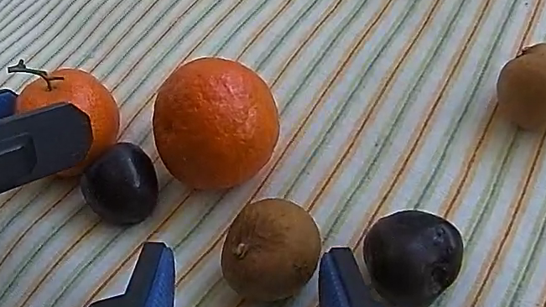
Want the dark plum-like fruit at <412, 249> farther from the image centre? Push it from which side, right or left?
left
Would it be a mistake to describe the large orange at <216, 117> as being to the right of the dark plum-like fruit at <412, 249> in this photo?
yes
